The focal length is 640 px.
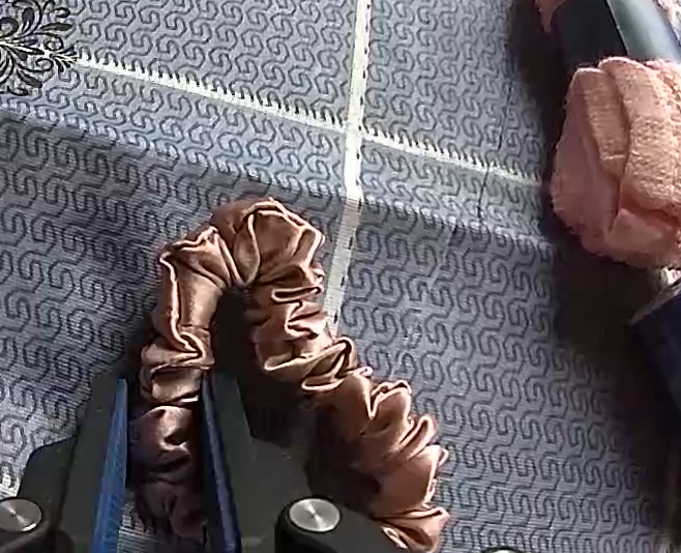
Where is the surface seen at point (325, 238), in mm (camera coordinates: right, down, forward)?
(-3, -8, 140)

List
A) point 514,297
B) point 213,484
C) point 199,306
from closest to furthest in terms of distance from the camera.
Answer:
1. point 213,484
2. point 199,306
3. point 514,297

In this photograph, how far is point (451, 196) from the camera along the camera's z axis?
157 millimetres

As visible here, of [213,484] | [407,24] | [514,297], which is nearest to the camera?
[213,484]

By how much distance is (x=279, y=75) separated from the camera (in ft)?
0.51

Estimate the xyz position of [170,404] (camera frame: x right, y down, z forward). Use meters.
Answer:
(-0.030, 0.024, 0.112)

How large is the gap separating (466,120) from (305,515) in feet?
0.39

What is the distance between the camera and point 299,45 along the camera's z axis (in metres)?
0.16

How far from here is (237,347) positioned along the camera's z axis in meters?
0.12

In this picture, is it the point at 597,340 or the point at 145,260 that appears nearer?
the point at 145,260

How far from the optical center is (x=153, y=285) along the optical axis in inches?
4.95

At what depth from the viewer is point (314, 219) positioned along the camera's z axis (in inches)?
5.54

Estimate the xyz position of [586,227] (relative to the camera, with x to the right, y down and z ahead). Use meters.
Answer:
(0.063, -0.011, 0.153)

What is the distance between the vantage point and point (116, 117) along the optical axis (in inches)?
5.32

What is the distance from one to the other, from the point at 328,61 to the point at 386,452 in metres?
0.10

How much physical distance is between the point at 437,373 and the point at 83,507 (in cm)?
8.4

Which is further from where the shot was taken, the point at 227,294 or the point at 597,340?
the point at 597,340

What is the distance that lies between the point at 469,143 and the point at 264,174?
5.9cm

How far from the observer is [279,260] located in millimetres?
122

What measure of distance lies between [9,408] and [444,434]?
3.53 inches

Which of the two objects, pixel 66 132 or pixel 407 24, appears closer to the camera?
pixel 66 132

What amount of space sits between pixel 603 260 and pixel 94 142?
0.13 metres

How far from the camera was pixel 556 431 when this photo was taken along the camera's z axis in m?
0.14
